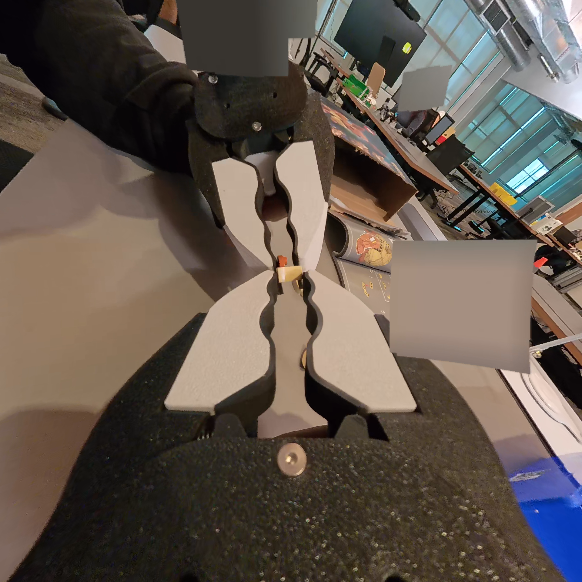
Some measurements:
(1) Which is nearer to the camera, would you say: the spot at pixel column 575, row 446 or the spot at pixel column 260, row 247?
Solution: The spot at pixel column 260, row 247
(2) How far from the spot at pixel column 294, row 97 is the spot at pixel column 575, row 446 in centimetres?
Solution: Approximately 55 cm
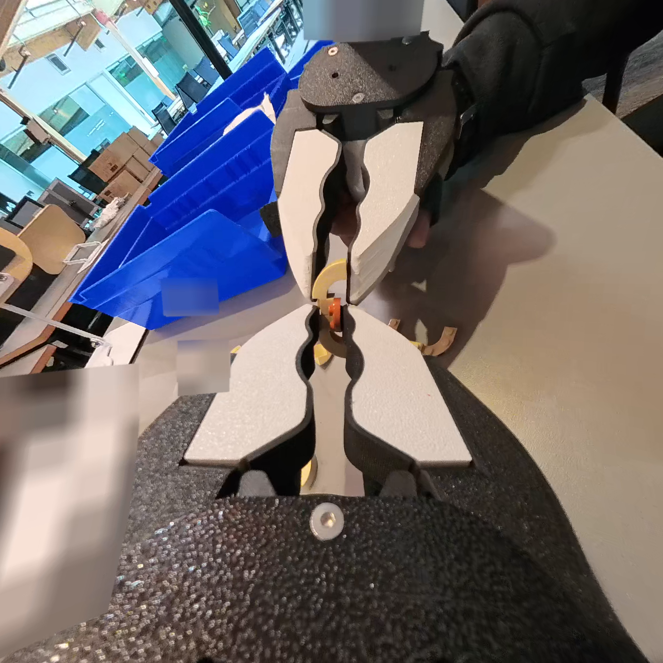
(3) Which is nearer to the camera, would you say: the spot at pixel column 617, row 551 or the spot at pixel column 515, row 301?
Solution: The spot at pixel column 617, row 551
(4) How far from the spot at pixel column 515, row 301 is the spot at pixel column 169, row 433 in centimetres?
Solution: Approximately 19 cm
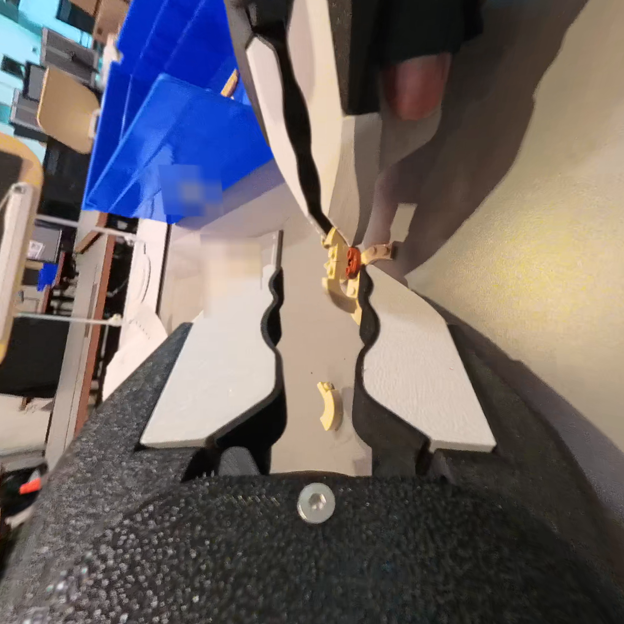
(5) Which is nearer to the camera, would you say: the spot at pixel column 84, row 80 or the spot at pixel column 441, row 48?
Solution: The spot at pixel column 441, row 48
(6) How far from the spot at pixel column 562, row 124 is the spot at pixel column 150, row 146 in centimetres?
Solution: Approximately 27 cm
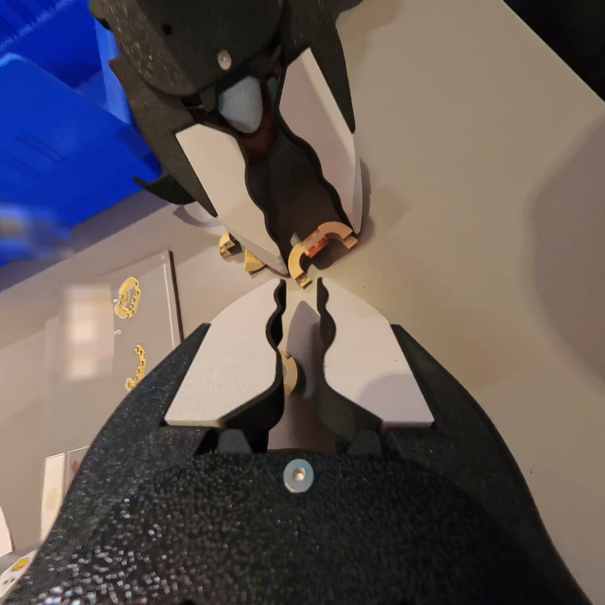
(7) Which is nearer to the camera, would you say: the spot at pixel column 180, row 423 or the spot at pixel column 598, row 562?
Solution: The spot at pixel column 180, row 423
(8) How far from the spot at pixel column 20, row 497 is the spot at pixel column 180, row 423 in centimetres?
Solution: Approximately 24 cm
